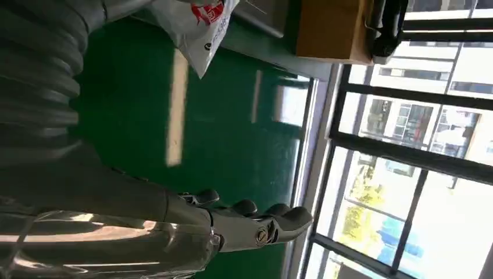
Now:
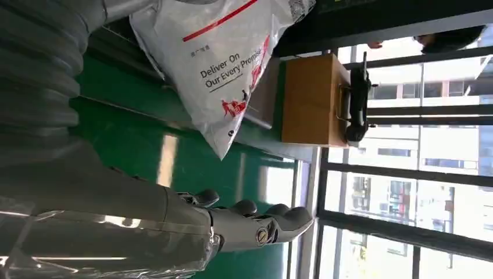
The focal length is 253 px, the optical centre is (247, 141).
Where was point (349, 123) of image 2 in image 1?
[378, 34]
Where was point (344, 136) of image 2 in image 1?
[370, 50]
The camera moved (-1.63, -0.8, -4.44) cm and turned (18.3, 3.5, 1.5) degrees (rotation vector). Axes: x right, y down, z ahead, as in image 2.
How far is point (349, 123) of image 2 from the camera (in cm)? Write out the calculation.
Match in image 1: (378, 34)
Lens distortion: small
Without the rotation = (378, 34) rotated by (-18.3, -3.5, -1.5) degrees = (348, 119)
Shift in y = 119 − 123 = -4 px, too small to triangulate
Depth by eye ≈ 59.5 cm
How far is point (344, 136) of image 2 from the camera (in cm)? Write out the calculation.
Match in image 1: (370, 50)
Lens distortion: small
Without the rotation = (370, 50) rotated by (-18.3, -3.5, -1.5) degrees = (344, 133)
Shift in y = 133 − 136 = -3 px, too small to triangulate
Depth by eye ≈ 58.0 cm
